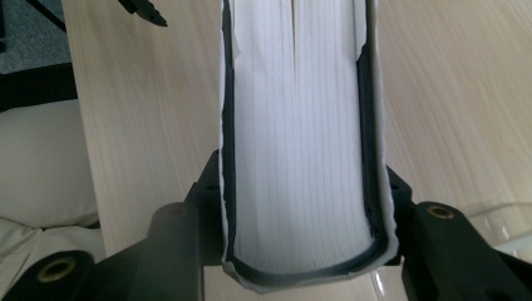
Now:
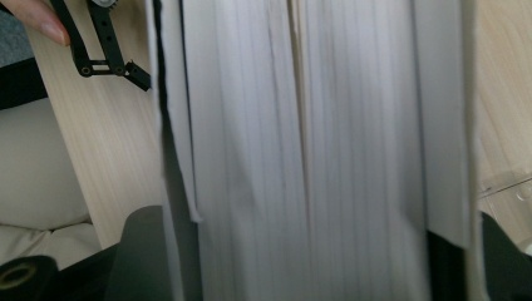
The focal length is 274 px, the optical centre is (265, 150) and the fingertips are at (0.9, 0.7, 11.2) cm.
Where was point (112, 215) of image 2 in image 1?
[120, 212]
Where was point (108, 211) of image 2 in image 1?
[117, 208]
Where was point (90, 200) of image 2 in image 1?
[101, 194]
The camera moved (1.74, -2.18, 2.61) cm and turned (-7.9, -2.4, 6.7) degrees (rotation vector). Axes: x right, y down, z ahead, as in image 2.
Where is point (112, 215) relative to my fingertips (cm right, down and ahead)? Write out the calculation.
Match in image 1: (120, 212)
Lens distortion: small
Corrected for the turn = (120, 212) rotated by (7.9, 2.4, -6.7) degrees = (143, 187)
Parallax in x = 143 - 112 = 31 px
Pixels from centre = 143 - 265 = -122 px
Depth = (focal length * move right - pixels from centre * move ahead) / parallax = (274 * 1.74 - (-122) * 2.61) / 31 = (476.76 - (-318.42)) / 31 = 795.18 / 31 = 25.7 cm
Right of the camera: about -14.6 cm
Down from the camera: about 6.1 cm
From the fingertips = (right, down, depth) - fingertips = (-14.6, 6.1, 25.7) - (0.9, 0.7, 11.2) = (-15.5, 5.4, 14.5) cm
Between the fingers? no
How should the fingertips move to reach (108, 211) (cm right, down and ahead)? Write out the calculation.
Match in image 1: (117, 208)
Lens distortion: small
Corrected for the turn = (117, 208) rotated by (7.9, 2.4, -6.7) degrees = (140, 184)
Parallax in x = 140 - 108 = 32 px
Pixels from centre = 140 - 265 = -125 px
Depth = (focal length * move right - pixels from centre * move ahead) / parallax = (274 * 1.74 - (-125) * 2.61) / 32 = (476.76 - (-326.25)) / 32 = 803.01 / 32 = 25.1 cm
Right of the camera: about -14.5 cm
Down from the camera: about 5.7 cm
From the fingertips = (right, down, depth) - fingertips = (-14.5, 5.7, 25.1) - (0.9, 0.7, 11.2) = (-15.4, 5.0, 13.9) cm
Between the fingers? no
